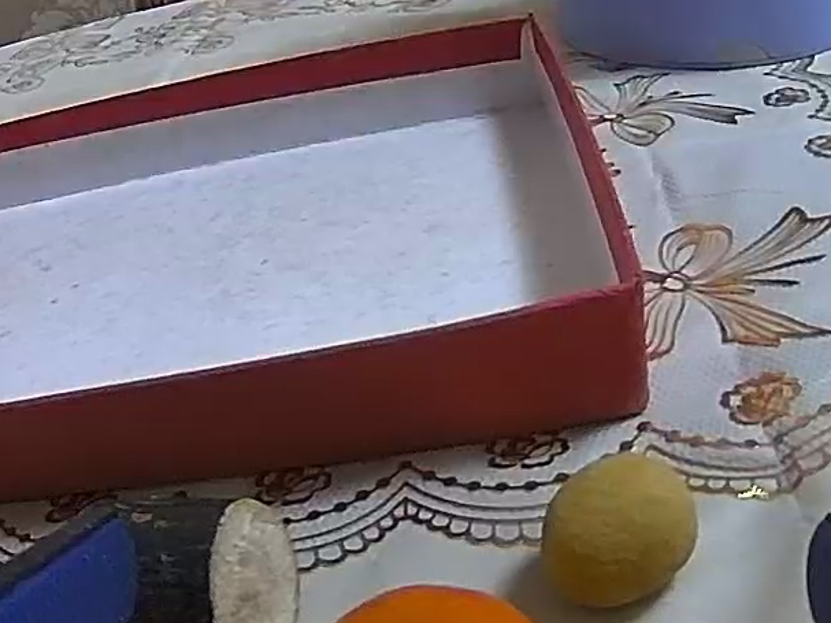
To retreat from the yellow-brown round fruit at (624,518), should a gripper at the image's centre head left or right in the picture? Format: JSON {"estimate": "left"}
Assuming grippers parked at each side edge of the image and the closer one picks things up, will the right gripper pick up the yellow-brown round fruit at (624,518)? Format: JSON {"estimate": "yes"}
